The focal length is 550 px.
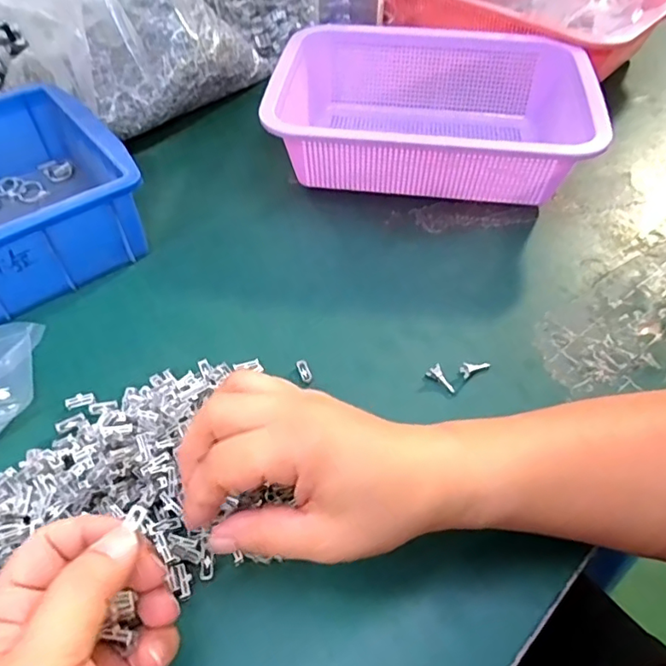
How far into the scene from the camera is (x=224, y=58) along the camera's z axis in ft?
1.743

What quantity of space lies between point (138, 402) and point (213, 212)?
19.7cm

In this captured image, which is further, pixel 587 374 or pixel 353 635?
pixel 587 374

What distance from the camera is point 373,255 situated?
42.4 centimetres

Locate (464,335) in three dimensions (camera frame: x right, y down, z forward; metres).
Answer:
(0.091, 0.002, 0.376)

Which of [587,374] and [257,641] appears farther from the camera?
[587,374]

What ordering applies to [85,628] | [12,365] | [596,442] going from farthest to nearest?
[12,365] → [596,442] → [85,628]

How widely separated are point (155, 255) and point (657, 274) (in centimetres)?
38.2

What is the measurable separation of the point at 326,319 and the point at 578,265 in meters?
0.200

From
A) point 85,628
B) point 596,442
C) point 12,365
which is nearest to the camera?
point 85,628

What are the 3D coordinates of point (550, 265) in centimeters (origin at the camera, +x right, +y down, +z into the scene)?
(16.7, -5.2, 42.0)

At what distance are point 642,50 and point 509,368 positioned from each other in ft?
1.584

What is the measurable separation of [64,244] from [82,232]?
0.047 feet

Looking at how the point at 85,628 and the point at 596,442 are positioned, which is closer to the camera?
the point at 85,628

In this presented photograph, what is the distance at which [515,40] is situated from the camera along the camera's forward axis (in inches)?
19.69

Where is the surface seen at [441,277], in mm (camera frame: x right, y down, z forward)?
(82, -42, 414)

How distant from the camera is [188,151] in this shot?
1.695 ft

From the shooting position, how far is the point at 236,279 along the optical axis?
41.2 cm

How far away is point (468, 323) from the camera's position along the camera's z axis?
38.4 centimetres

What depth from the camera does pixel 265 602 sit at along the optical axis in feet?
0.883

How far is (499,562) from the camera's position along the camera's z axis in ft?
0.911

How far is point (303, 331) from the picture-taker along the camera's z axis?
0.385 metres

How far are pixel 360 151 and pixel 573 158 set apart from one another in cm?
15.6
